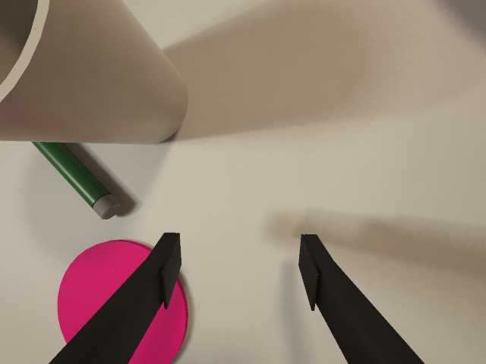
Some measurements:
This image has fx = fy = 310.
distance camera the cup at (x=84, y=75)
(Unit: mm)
87 mm
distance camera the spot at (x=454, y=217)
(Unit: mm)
151 mm
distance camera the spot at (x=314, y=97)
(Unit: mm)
164 mm
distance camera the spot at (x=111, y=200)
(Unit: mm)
178 mm
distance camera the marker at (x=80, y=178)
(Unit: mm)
177 mm
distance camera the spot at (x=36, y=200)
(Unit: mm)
198 mm
